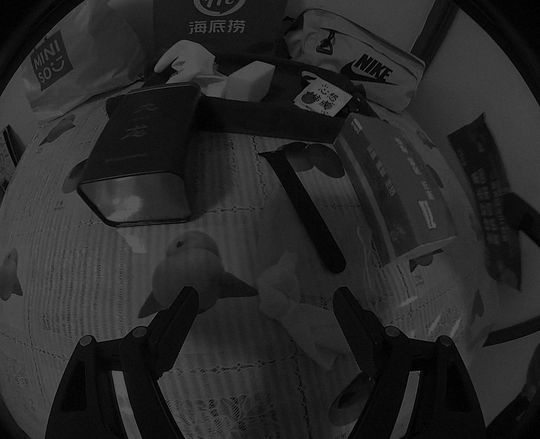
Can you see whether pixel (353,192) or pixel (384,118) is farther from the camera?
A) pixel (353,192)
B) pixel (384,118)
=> B
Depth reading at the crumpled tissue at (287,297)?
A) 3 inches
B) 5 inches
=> B
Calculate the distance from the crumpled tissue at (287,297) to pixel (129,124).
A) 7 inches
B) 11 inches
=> A
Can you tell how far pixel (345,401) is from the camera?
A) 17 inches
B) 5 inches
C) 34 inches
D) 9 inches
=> B
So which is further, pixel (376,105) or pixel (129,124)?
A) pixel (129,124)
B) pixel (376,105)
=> B
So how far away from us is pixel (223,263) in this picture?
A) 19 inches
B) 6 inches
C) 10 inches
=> B
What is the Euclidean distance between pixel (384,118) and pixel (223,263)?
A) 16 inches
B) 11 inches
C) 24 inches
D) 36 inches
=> A
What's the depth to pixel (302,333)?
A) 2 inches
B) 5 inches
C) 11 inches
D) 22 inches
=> B
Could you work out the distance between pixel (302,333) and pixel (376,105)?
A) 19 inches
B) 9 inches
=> A
